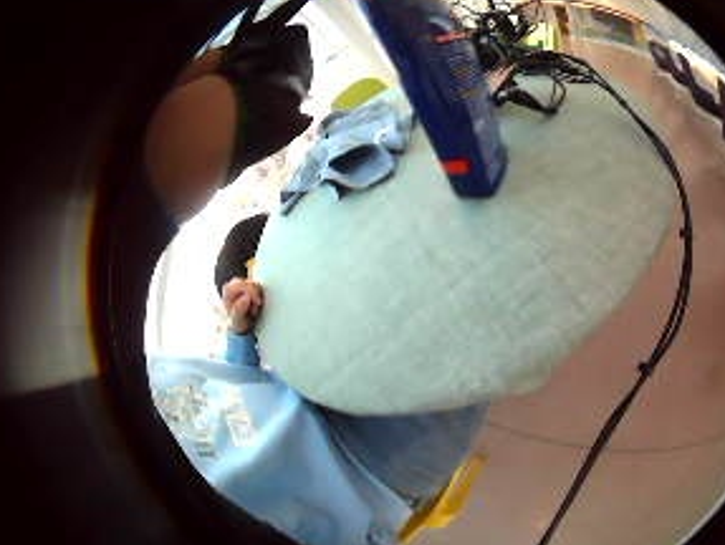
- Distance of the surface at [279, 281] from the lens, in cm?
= 31.9
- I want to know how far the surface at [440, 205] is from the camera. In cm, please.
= 16.8
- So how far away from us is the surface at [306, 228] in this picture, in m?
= 0.323
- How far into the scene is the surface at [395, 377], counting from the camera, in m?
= 0.127
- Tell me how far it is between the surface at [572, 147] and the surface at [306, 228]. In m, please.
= 0.358
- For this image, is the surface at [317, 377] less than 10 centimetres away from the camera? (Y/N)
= N
